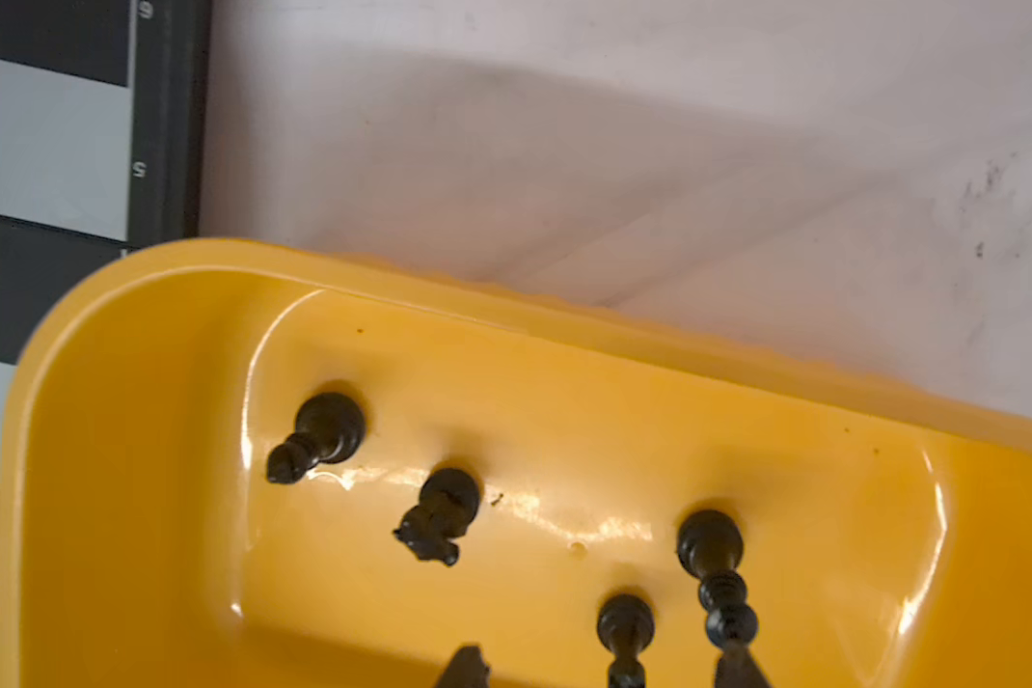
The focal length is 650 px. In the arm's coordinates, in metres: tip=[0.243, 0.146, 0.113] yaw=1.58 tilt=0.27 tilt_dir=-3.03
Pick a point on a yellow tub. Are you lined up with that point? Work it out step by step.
Yellow tub: pixel (230, 640)
Going straight down, the gripper lands at: (597, 425)
Gap right in the image ≈ -0.116 m
Gap up in the image ≈ -0.068 m
Image right, in the arm's axes = (cos(yaw), sin(yaw)) = (cos(1.58), sin(1.58)) = (-0.009, 1.000)
Image up, in the arm's axes = (-sin(yaw), cos(yaw)) = (-1.000, -0.009)
Move = gap right × image right + gap up × image up = -0.116 × (-0.009, 1.000) + (-0.068) × (-1.000, -0.009) = (0.069, -0.115) m
Goal = tip + move = (0.243, 0.146) + (0.069, -0.115) = (0.312, 0.031) m
Length of the move = √(0.069² + (-0.115)²) = 0.134 m
Lined up (within 0.02 m)? 0.134 ≥ 0.02, so no
